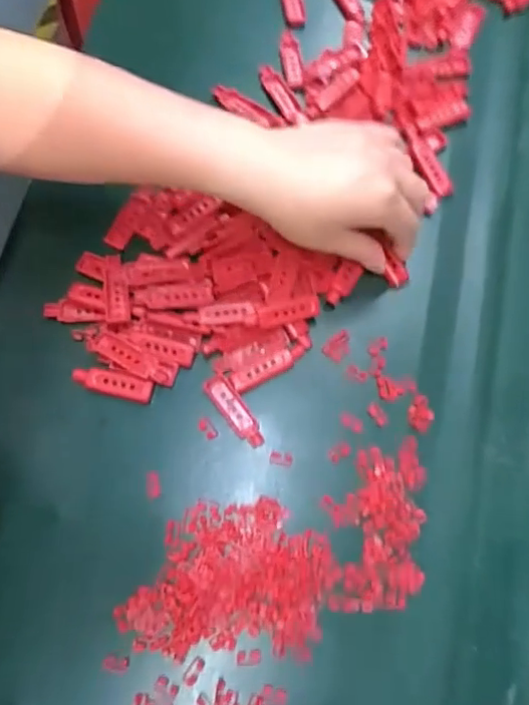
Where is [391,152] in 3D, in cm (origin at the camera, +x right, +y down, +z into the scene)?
(8.1, -12.7, 37.5)

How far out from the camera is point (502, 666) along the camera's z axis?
341mm

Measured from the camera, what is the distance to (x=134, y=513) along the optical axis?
363 millimetres

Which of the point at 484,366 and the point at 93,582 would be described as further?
the point at 484,366

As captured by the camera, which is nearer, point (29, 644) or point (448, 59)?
point (29, 644)

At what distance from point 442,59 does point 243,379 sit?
0.317m

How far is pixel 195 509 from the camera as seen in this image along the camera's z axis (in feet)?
1.208

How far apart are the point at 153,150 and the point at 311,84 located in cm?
19.2

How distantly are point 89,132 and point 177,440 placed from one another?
0.194 metres

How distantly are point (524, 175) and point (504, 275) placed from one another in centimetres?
8.2

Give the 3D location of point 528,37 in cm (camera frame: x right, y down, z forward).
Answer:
(22.2, -26.4, 49.8)

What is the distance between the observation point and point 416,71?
474 millimetres

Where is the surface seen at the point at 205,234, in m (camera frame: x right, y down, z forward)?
(-0.042, -0.084, 0.418)

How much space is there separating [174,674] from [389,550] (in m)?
0.149

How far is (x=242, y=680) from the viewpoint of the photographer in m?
0.340

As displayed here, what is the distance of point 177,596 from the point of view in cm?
34.7

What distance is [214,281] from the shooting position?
41.2 cm

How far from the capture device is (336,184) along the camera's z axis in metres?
0.344

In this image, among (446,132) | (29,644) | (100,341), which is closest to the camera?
(29,644)

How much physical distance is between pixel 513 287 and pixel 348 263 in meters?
0.128

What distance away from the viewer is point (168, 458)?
379 millimetres

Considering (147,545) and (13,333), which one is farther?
(13,333)

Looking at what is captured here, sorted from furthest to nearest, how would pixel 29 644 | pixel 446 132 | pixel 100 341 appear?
pixel 446 132
pixel 100 341
pixel 29 644
